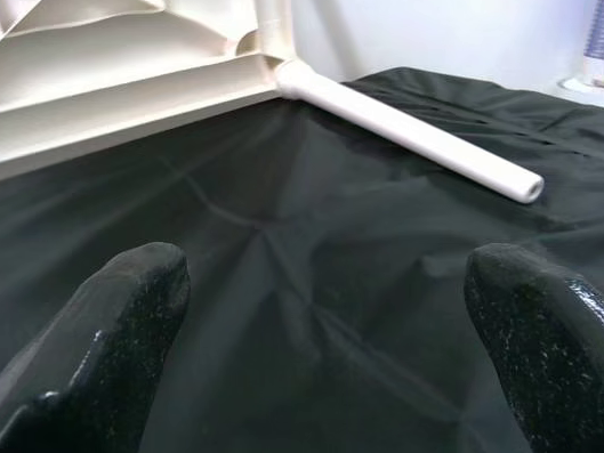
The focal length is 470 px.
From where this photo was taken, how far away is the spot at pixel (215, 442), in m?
around 0.209 m
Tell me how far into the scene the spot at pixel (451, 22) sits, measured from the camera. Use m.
around 0.806 m
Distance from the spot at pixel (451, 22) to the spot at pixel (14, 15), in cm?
around 67.6 cm
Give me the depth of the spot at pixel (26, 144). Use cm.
around 46.1 cm
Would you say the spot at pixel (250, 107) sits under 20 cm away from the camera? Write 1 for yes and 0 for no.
0
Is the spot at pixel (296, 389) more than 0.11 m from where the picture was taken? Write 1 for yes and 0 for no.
1
